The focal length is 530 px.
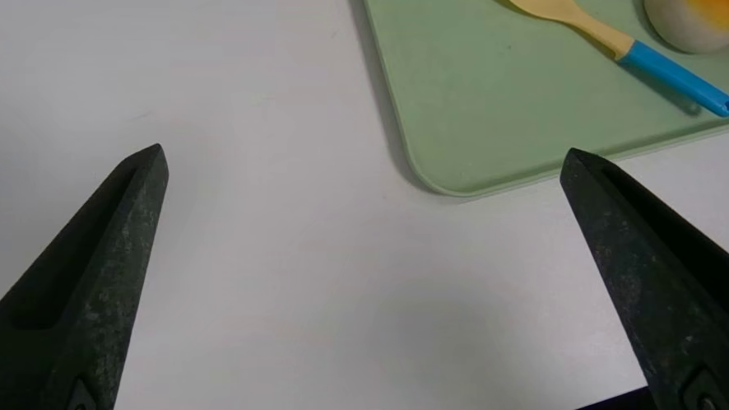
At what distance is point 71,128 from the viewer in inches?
11.75

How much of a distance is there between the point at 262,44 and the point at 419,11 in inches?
4.03

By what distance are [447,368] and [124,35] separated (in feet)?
0.915

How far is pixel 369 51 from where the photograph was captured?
1.089 feet

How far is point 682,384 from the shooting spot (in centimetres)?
8.9

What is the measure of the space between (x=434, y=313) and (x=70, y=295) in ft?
0.873

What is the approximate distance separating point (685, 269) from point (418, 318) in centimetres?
24.0

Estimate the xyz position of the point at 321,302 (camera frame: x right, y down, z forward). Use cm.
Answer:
(-2.6, 5.7, 31.4)

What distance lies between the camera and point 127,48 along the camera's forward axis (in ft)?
1.009

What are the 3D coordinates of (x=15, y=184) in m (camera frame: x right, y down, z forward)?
(-0.202, -0.012, 0.291)

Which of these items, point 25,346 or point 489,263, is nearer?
point 25,346

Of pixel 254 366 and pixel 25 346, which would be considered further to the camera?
pixel 254 366

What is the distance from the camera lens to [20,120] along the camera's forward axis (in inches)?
11.58

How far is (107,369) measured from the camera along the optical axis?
83 millimetres

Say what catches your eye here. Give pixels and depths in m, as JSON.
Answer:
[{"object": "spoon", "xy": [592, 26], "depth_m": 0.347}, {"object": "bun", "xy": [699, 1], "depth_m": 0.337}]

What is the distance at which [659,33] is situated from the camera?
35.8 centimetres

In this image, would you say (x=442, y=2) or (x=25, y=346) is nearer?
(x=25, y=346)

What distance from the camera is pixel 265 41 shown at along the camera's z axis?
322 millimetres
